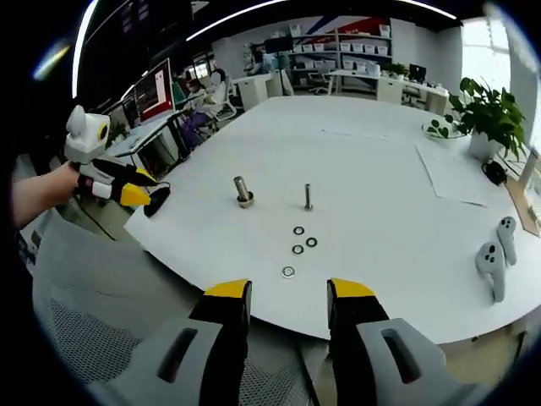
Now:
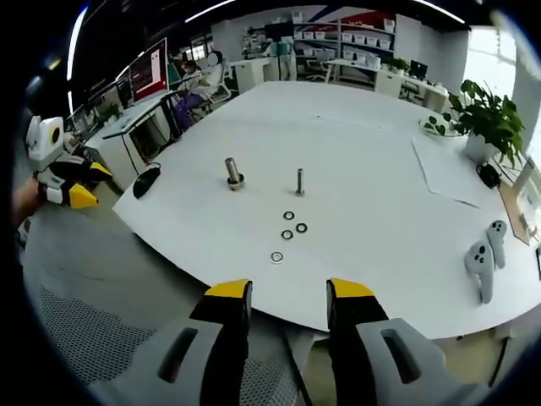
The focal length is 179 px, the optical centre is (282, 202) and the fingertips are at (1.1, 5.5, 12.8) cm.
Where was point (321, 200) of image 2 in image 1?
[329, 213]
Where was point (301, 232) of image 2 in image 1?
[311, 246]
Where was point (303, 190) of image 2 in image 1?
[311, 205]
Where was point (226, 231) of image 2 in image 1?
[237, 248]
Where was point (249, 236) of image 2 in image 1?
[260, 252]
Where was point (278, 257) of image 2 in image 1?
[290, 272]
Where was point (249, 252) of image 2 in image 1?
[261, 267]
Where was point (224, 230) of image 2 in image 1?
[235, 247]
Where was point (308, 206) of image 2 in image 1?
[317, 220]
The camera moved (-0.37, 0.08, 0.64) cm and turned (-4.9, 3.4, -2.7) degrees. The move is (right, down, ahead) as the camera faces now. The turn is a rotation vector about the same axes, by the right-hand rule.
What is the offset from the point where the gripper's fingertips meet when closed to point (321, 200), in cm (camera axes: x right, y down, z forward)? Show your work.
Match in image 1: (329, 213)
Lens distortion: small
Without the rotation = (329, 213) rotated by (4.9, -3.4, 2.7) degrees = (318, 200)
Disparity in x = 318 - 321 = -3 px, too small to triangulate
Depth by eye ≈ 32.7 cm
Right of the camera ≈ 7.3 cm
Down from the camera ≈ -0.3 cm
Offset = (right, down, depth) - fingertips = (7.3, -0.3, 32.7) - (1.1, 5.5, 12.8) = (6.2, -5.8, 19.9) cm
Would closing now pinch that exact spot? no
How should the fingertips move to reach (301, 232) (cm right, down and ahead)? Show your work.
Match in image 1: (311, 246)
Lens distortion: small
Without the rotation = (311, 246) rotated by (4.9, -3.4, 2.7) degrees = (298, 231)
Disparity in x = 298 - 301 = -3 px, too small to triangulate
Depth by eye ≈ 28.8 cm
Right of the camera = (x - centre x) × depth / focal length = (301 - 282) × 28.8 / 179 = 3.1 cm
Down from the camera = (y - centre y) × depth / focal length = (232 - 202) × 28.8 / 179 = 4.8 cm
Offset = (right, down, depth) - fingertips = (3.1, 4.8, 28.8) - (1.1, 5.5, 12.8) = (2.0, -0.7, 16.0) cm
Would closing now pinch that exact spot? no
